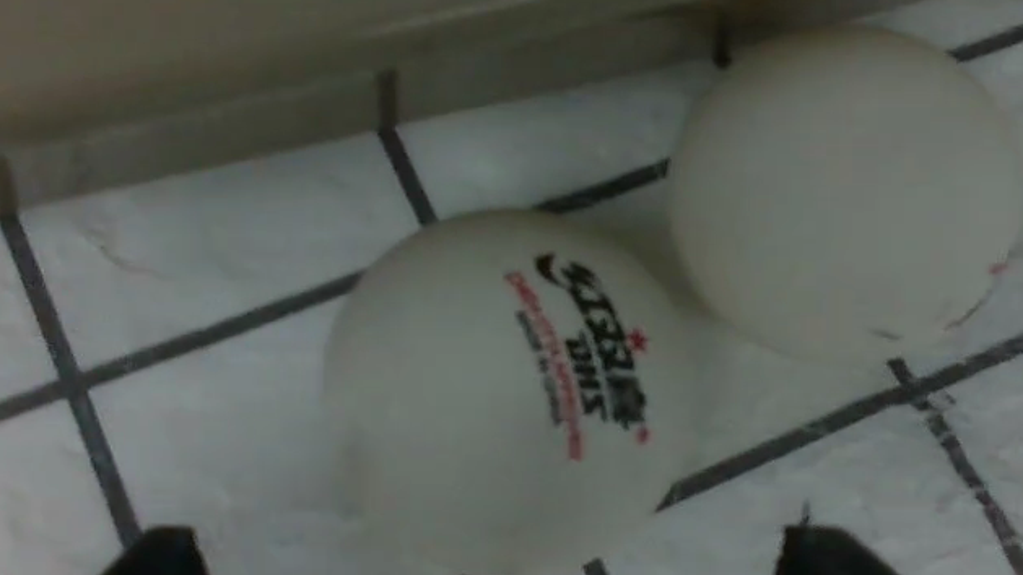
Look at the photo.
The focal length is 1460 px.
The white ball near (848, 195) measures 4 centimeters across.
